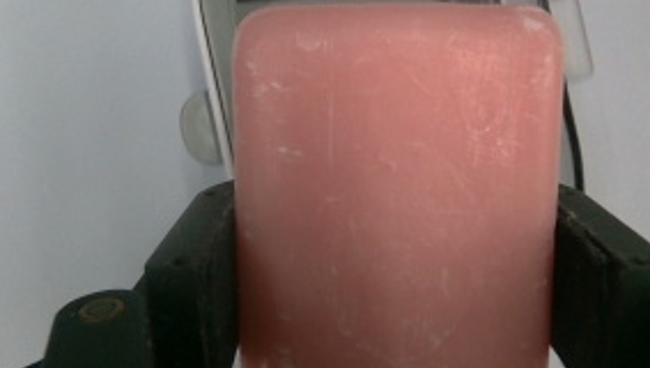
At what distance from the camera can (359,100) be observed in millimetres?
76

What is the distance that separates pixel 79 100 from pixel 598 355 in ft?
0.57

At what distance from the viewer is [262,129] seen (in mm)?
78

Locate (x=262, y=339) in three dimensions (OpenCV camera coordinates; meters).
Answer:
(-0.010, 0.026, 0.082)

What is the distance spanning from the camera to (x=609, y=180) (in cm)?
17.6

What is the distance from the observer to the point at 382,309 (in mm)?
79

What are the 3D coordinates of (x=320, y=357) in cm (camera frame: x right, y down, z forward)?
(-0.1, 2.8, 8.1)

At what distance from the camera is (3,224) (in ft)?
0.57

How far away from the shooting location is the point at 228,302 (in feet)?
0.26

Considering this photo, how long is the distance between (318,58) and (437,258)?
3.6cm

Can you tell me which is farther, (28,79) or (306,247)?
(28,79)

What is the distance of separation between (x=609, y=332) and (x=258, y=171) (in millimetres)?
57

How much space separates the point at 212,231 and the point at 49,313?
0.13m

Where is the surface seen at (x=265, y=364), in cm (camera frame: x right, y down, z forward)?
(-1.0, 3.0, 8.3)

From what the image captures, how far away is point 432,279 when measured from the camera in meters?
0.08

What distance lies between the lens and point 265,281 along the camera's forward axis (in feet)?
0.27

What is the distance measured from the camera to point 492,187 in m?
0.08

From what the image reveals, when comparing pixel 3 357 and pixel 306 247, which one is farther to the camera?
pixel 3 357

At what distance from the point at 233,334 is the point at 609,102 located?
162mm

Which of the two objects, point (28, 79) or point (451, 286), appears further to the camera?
point (28, 79)
